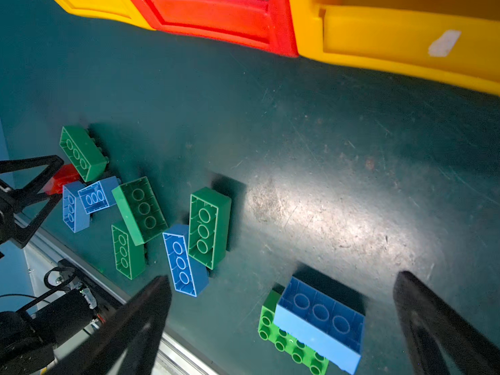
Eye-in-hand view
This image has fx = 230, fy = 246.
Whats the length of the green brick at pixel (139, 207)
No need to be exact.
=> I'd put the green brick at pixel (139, 207) at 6 cm.
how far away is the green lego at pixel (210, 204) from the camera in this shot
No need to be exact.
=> Close to 19 cm.
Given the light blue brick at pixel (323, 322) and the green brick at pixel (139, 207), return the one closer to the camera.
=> The closer one is the light blue brick.
